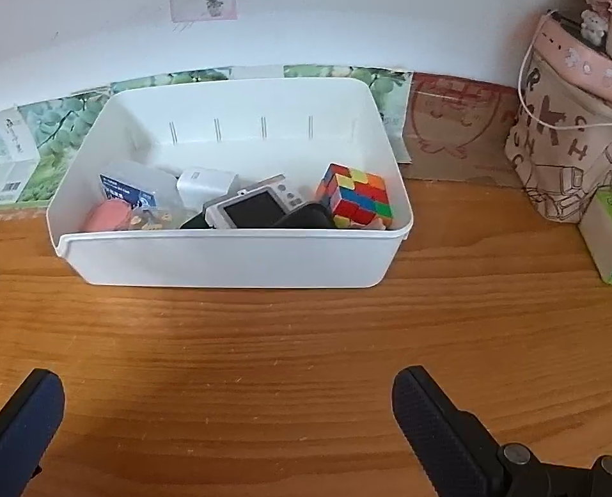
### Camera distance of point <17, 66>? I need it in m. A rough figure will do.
0.37 meters

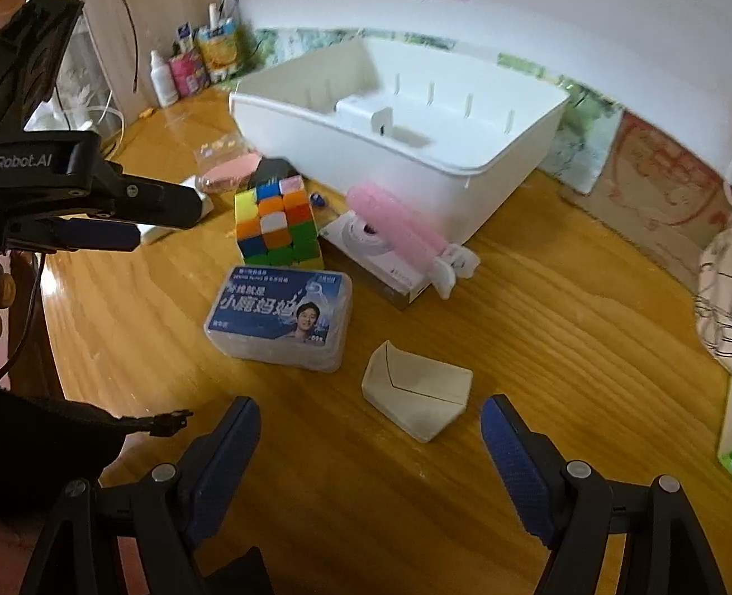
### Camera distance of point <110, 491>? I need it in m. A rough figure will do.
0.06 meters

